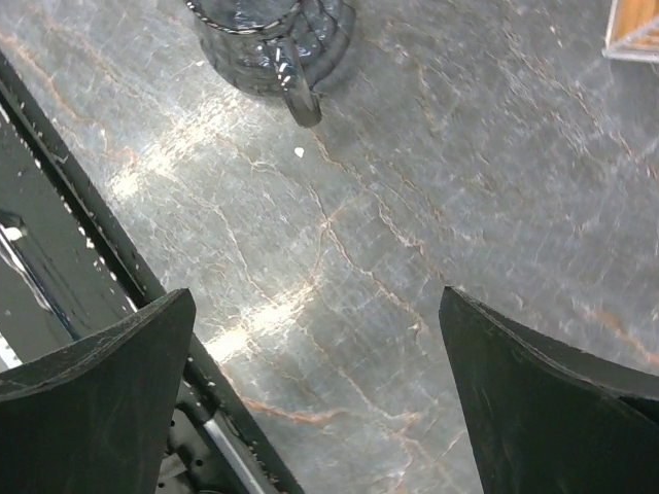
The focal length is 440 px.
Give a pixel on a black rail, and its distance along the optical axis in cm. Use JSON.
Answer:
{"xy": [42, 206], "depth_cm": 34.8}

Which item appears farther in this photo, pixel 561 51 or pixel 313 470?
pixel 313 470

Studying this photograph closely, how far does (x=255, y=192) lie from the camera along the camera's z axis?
33.5cm

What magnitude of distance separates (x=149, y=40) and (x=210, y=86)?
0.057 meters

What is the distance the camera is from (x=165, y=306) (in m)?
0.124

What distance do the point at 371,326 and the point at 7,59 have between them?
0.350 m

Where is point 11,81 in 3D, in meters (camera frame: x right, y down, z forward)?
(-0.250, -0.130, 0.342)

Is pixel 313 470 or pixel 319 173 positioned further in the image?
pixel 313 470

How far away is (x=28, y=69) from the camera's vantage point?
33.6cm

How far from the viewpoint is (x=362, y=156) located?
1.068 ft

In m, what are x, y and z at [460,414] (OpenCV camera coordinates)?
(0.102, 0.130, 0.345)

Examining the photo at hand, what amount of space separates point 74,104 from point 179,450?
0.288 meters

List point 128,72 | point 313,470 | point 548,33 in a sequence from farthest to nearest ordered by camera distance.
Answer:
1. point 313,470
2. point 128,72
3. point 548,33

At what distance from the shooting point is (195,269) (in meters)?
0.347

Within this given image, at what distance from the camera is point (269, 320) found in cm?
34.7

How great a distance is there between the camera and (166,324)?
12.2cm

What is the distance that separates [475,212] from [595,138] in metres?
0.096

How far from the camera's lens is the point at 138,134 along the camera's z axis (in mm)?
336
